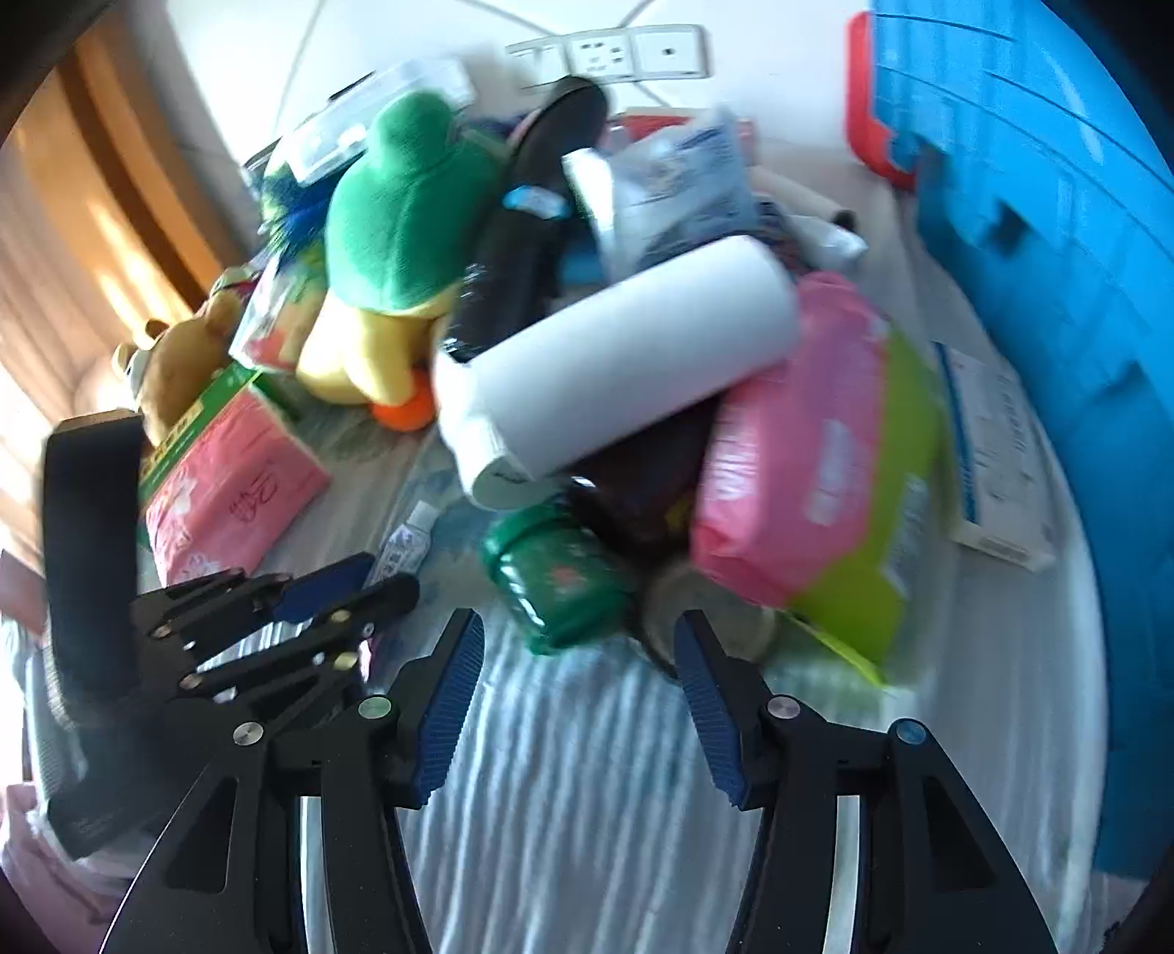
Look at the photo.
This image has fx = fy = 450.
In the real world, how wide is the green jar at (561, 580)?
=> Around 0.037 m across.
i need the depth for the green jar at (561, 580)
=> Looks like 0.138 m.
